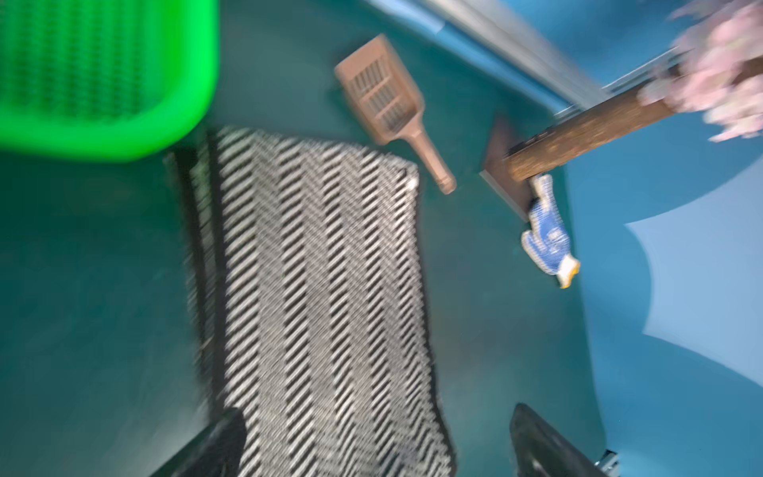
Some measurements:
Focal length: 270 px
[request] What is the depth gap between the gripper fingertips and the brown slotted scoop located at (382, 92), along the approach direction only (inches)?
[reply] 12.2
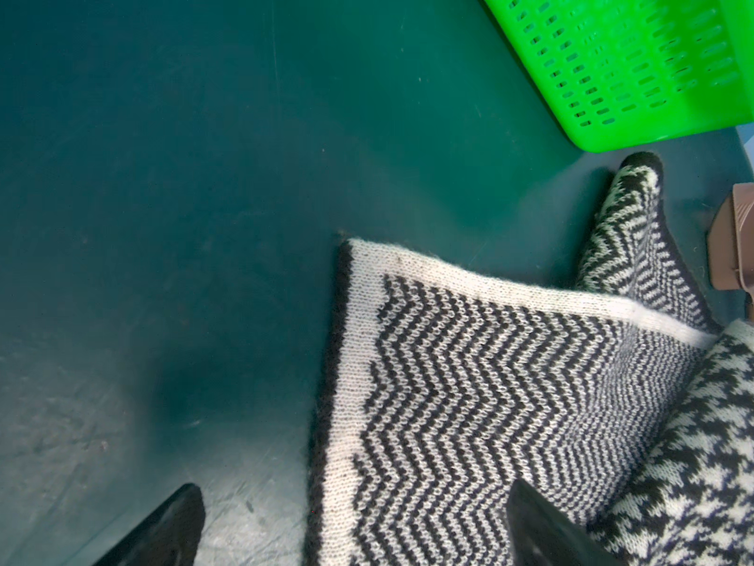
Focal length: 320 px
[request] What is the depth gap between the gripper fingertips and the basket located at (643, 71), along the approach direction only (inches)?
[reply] 4.8
